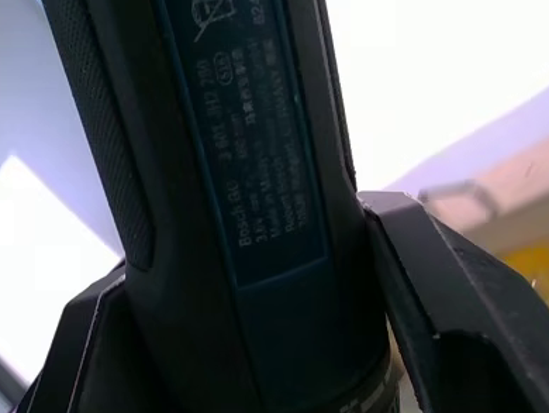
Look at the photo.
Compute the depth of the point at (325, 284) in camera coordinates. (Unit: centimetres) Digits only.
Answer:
7.2
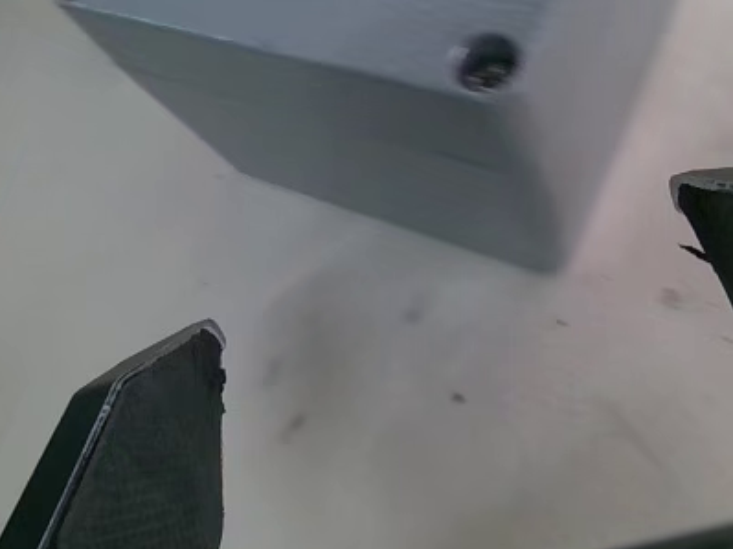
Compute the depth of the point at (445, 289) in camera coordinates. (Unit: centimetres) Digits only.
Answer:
14.4
